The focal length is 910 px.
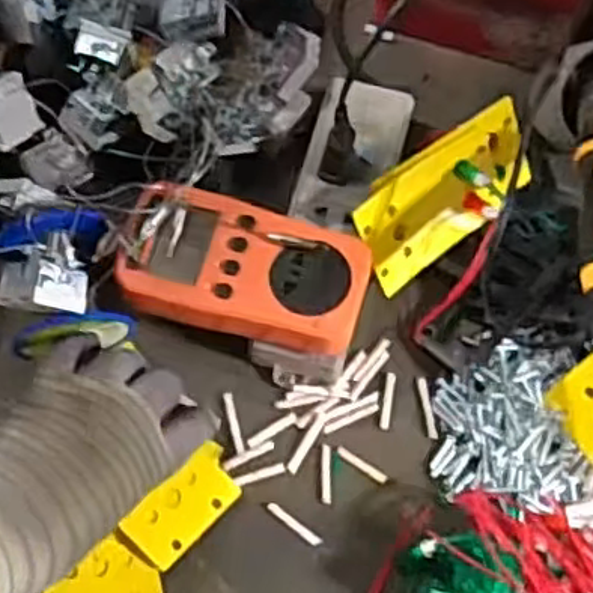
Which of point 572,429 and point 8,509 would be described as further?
point 572,429

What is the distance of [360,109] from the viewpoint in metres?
0.54

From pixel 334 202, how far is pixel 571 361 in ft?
0.53

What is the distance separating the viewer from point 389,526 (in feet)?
1.60

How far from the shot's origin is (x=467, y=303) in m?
0.53

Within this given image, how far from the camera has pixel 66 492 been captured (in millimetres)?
384

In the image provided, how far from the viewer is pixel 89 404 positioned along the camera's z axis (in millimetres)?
415

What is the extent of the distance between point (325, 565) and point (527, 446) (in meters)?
0.13

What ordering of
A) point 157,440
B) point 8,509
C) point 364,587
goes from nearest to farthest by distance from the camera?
point 8,509, point 157,440, point 364,587

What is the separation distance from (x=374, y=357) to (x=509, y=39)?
8.81 inches

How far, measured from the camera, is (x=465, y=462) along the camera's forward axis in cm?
50.7

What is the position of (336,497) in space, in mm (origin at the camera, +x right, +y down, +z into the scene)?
(22, 110, 494)

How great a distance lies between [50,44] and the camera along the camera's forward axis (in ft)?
1.79

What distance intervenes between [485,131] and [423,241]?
71mm

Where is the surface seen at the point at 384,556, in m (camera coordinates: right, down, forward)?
(0.047, 0.138, 0.481)

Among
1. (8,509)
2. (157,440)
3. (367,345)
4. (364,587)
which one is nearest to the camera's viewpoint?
(8,509)

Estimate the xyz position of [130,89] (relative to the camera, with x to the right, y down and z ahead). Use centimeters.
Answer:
(-9.6, -11.9, 52.1)

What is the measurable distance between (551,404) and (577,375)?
0.074 ft

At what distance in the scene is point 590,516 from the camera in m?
0.50

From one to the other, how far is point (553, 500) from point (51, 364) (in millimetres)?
277

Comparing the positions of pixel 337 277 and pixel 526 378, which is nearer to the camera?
pixel 337 277

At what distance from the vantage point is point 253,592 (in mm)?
472
